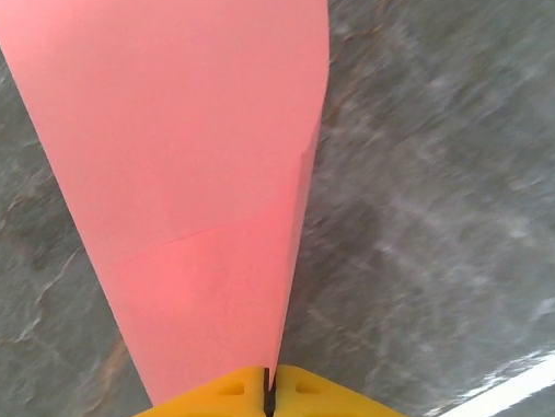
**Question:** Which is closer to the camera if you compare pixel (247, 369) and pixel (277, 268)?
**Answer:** pixel (247, 369)

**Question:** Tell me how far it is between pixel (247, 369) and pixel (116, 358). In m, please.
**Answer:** 0.062

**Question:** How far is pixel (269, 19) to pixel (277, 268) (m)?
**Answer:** 0.073

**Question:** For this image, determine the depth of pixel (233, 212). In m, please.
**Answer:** 0.126

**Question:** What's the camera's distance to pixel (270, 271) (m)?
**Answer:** 0.124

